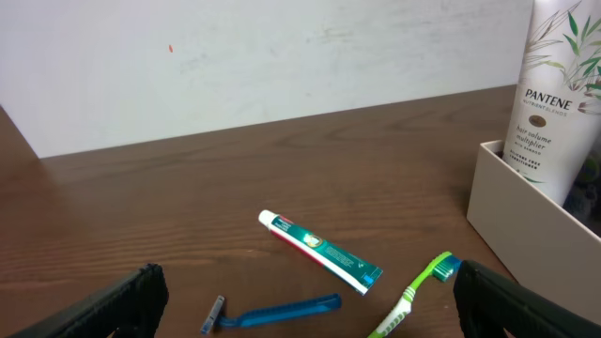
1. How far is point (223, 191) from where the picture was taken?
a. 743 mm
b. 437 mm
b
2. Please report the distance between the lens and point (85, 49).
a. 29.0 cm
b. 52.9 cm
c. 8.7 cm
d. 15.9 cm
b
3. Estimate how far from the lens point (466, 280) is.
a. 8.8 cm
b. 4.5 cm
a
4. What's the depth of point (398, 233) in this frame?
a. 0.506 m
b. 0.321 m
b
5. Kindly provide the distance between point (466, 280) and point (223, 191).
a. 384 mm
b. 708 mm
a
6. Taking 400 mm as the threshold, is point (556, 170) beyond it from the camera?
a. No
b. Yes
a
